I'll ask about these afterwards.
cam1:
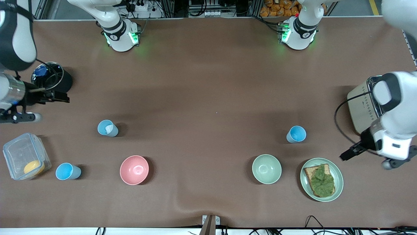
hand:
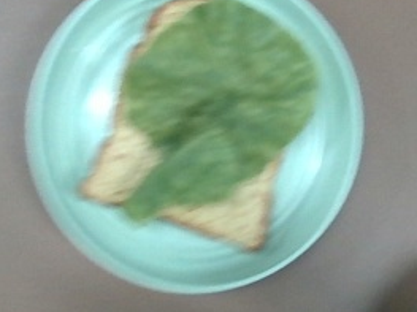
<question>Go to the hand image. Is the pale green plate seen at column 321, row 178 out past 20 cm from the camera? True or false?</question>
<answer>True</answer>
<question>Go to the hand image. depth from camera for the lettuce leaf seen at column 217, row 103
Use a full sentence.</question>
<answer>The z-distance from the camera to the lettuce leaf seen at column 217, row 103 is 36.6 cm.</answer>
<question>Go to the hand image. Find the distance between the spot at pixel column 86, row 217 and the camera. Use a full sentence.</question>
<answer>From where the picture was taken, the spot at pixel column 86, row 217 is about 37.3 cm away.</answer>
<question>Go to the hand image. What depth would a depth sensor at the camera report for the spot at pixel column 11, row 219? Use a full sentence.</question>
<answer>The camera is separated from the spot at pixel column 11, row 219 by 38.0 cm.</answer>
